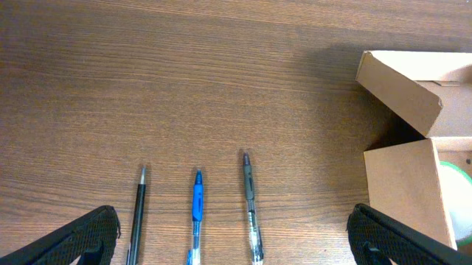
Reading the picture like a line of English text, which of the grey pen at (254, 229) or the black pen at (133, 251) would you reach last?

The grey pen

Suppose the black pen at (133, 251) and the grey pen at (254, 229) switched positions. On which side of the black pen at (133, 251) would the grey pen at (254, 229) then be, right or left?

Left

